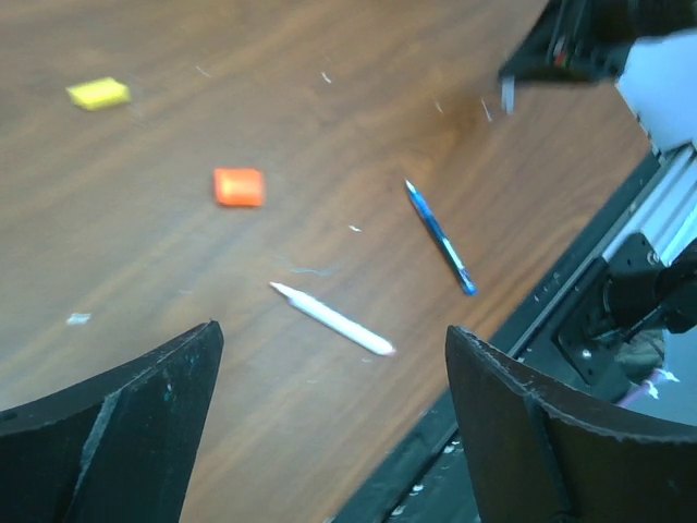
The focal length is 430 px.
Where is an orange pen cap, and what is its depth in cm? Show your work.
Pixel: (237, 185)
Opposite edges: (214, 187), (265, 187)
Span in the image = 265 - 214 = 51 px
Real span ≈ 3.8 cm
Depth = focal length · real span / span in the image = 430 · 3.8 / 51 = 32.0 cm
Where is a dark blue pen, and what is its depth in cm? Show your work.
Pixel: (441, 235)
Opposite edges: (406, 179), (473, 294)
Span in the image = √((473 - 406)² + (294 - 179)²) = 133 px
Real span ≈ 12.4 cm
Depth = focal length · real span / span in the image = 430 · 12.4 / 133 = 40.1 cm
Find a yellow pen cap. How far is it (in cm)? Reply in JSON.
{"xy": [96, 92], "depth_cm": 29.6}
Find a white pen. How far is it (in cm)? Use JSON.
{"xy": [332, 318], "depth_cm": 34.0}
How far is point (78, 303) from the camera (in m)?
0.278
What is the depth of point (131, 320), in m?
0.289
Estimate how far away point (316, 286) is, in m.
0.345
